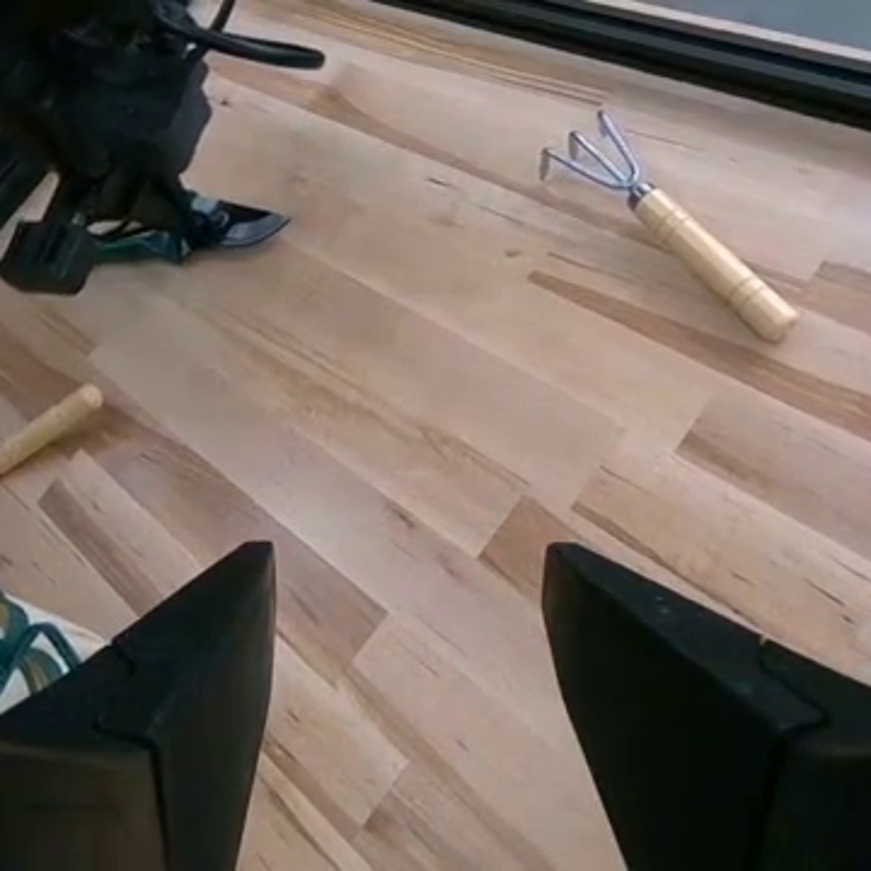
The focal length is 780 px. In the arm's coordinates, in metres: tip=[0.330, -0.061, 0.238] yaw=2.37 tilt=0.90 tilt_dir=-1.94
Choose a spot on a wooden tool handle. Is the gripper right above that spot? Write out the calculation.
Wooden tool handle: pixel (751, 298)
Spot straight below the gripper: (653, 725)
Gap right in the picture: about 0.071 m
Gap up in the picture: about 0.175 m
Picture right, in the arm's axes = (cos(yaw), sin(yaw)) = (cos(2.37), sin(2.37)) = (-0.717, 0.697)
Picture up, in the arm's axes = (-sin(yaw), cos(yaw)) = (-0.697, -0.717)
Move = gap right * picture right + gap up * picture up = 0.071 * (-0.717, 0.697) + 0.175 * (-0.697, -0.717) = (-0.173, -0.076) m
New position = tip + move = (0.330, -0.061) + (-0.173, -0.076) = (0.157, -0.137) m
Distance to move = sqrt((-0.173)^2 + (-0.076)^2) = 0.189 m
Lined up (within 0.02 m)? 0.189 >= 0.02, so no
